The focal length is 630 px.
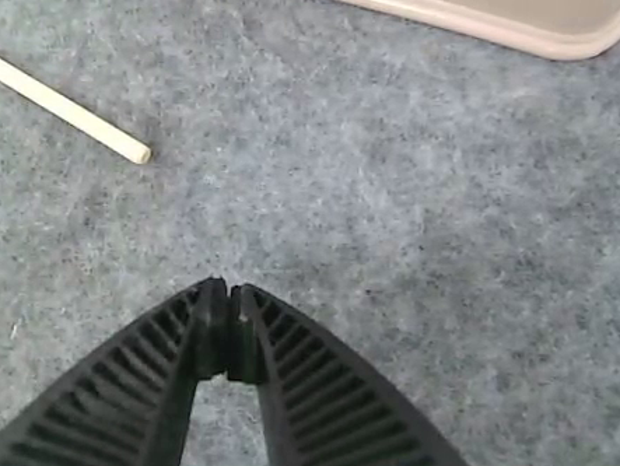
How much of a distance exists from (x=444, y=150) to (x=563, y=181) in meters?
0.031

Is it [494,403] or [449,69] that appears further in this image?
[449,69]

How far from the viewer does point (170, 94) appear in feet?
0.591

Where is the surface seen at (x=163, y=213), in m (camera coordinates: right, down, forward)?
(-0.040, -0.005, 0.170)

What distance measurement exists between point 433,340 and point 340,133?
6.0cm

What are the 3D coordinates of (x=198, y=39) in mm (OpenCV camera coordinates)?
(-33, -58, 185)

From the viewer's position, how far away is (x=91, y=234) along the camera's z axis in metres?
0.169

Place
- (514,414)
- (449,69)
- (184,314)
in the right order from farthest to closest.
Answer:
(449,69), (514,414), (184,314)

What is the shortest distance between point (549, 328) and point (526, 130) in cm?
5.2

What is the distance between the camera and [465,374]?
6.10 inches

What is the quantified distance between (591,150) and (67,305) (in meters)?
0.143

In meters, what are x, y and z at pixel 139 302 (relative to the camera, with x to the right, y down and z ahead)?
(-0.044, 0.018, 0.163)

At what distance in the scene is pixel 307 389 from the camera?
9.4 centimetres

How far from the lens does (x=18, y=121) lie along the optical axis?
0.180 m

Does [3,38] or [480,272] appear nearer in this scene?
[480,272]

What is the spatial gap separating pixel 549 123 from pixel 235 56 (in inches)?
3.52

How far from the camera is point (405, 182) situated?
0.169 m

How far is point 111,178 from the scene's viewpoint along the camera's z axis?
0.173m

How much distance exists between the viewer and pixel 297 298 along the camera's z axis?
0.162 m

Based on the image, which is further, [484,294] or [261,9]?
[261,9]

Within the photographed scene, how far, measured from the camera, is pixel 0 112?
18.1 cm

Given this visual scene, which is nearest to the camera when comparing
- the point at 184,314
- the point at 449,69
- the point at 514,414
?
the point at 184,314

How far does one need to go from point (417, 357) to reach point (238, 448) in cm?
4.8
